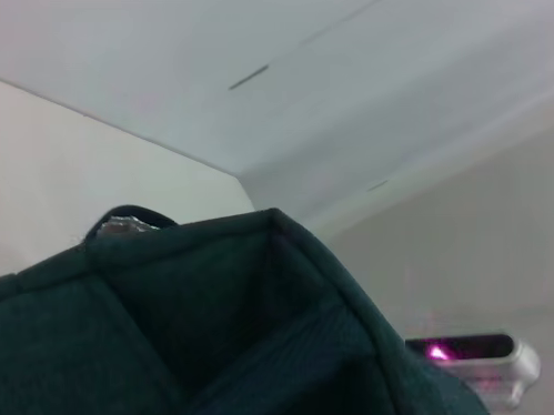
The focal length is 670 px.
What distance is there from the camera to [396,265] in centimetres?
143.7

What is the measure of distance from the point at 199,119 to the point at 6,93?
221mm

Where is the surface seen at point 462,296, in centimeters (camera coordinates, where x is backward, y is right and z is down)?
(-141.1, 38.2, 18.5)

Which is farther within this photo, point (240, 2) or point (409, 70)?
point (409, 70)

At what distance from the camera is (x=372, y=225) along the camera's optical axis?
4.750ft

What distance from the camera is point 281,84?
66.5 centimetres

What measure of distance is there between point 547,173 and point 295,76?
2.864 ft

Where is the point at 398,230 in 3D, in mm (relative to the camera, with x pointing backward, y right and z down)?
(-1435, 255, 48)

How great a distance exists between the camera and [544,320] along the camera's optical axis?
138.3cm

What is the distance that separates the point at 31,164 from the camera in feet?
1.534

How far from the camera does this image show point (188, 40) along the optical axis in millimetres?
524

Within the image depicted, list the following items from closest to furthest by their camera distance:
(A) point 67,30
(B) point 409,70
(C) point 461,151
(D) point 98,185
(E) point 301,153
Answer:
(A) point 67,30, (D) point 98,185, (B) point 409,70, (E) point 301,153, (C) point 461,151

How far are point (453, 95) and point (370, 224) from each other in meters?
0.575

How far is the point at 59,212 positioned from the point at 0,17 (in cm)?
13.3

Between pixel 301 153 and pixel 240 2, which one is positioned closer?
pixel 240 2

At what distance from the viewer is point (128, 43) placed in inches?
19.58

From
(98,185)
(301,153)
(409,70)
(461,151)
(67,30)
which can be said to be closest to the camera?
(67,30)

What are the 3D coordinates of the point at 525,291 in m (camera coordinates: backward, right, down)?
(-1.387, 0.500, 0.170)

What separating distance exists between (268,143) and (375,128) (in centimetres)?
17.3

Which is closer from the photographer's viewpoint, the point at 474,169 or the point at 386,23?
the point at 386,23

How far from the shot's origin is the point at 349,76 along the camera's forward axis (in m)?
0.710

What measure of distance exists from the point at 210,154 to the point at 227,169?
72 millimetres

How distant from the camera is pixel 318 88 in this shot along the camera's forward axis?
70.9 cm
